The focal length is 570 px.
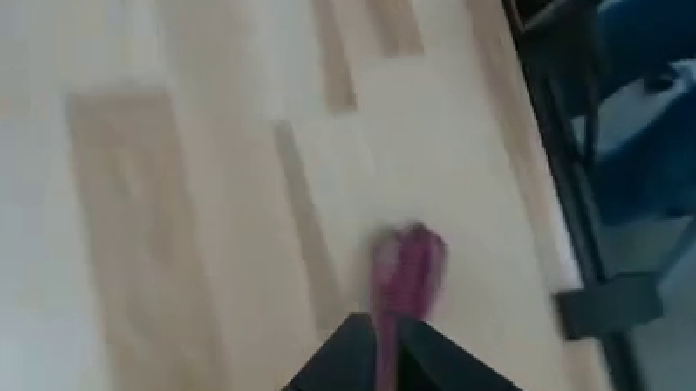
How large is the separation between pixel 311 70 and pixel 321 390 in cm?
23.1

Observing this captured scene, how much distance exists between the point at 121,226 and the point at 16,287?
0.157ft

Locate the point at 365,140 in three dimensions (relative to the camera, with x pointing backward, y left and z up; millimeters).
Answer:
(-281, -8, 26)

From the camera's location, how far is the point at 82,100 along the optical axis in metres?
0.252

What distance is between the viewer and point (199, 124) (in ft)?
0.862

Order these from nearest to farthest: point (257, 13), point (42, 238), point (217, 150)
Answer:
point (42, 238)
point (217, 150)
point (257, 13)

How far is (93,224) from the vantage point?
239 mm

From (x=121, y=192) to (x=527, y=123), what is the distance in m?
0.208

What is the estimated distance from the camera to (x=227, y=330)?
240 millimetres

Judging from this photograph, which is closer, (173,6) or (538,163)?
(173,6)

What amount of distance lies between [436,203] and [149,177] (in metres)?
0.136

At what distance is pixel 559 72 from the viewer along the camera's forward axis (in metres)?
0.306

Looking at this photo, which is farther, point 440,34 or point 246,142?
point 440,34

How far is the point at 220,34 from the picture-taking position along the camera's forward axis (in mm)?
278

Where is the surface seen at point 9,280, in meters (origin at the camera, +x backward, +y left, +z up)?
(-0.225, 0.139, -0.035)

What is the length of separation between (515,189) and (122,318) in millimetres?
199

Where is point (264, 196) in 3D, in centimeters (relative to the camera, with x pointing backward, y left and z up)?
(-26.1, 3.9, -0.1)

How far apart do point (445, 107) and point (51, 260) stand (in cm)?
20.0

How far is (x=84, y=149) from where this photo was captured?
0.247 meters

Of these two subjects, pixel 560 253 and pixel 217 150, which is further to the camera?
pixel 560 253

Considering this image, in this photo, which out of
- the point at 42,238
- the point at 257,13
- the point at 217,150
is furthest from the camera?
the point at 257,13

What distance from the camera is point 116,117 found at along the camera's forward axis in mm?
254

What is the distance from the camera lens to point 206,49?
274mm
